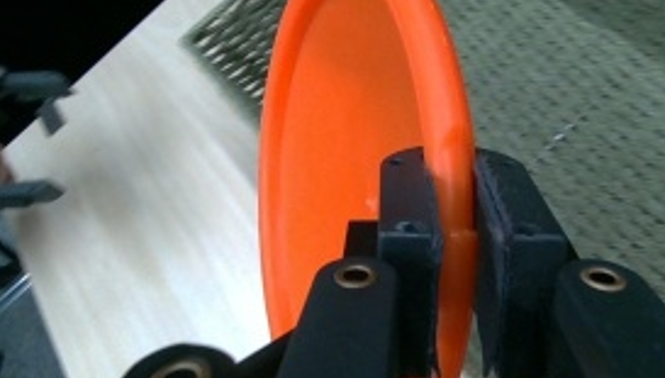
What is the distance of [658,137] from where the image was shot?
0.31 metres

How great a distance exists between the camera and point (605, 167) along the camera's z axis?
1.046 feet

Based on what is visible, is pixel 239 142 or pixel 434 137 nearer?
pixel 434 137

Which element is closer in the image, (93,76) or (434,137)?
(434,137)

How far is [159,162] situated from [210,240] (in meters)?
0.10

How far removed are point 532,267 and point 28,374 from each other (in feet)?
5.58

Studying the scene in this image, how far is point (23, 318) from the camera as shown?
5.141 ft

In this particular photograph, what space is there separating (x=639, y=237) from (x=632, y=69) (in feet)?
0.38

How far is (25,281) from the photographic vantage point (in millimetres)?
1579

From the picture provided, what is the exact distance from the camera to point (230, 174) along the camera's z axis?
456mm

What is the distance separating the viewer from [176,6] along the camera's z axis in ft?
1.87

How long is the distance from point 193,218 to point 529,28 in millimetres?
308

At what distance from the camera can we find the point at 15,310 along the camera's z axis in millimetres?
1589

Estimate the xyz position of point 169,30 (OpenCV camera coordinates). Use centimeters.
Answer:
(-16.8, -16.5, 56.1)

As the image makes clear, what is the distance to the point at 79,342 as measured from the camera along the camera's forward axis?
1.512 ft

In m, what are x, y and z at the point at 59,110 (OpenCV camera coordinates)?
(-0.285, -0.083, 0.587)

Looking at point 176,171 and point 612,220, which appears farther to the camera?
point 176,171
